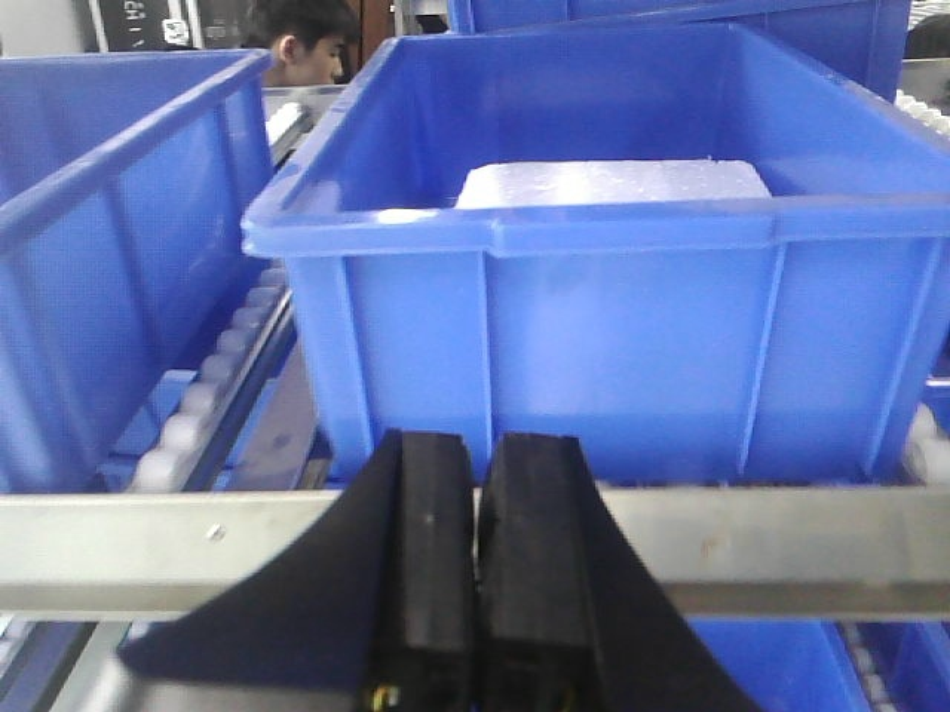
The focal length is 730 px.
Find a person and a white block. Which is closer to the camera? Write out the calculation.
Person: at (306, 31), depth ≈ 155.4 cm
White block: at (610, 183), depth ≈ 60.0 cm
Comparison: 60.0 < 155.4
Closer to the camera: white block
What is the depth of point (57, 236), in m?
0.41
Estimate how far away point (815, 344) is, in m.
0.37
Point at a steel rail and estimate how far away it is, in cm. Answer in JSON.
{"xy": [774, 542], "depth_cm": 39.5}
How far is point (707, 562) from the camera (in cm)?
39.8
